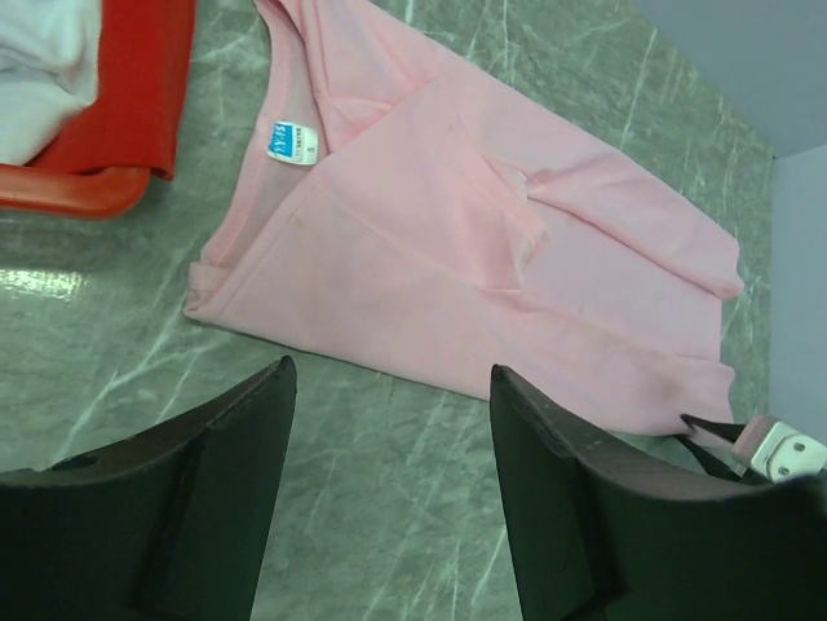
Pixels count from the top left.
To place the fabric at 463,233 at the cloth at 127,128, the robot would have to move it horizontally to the left in the image.
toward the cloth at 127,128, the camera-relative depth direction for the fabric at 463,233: closer
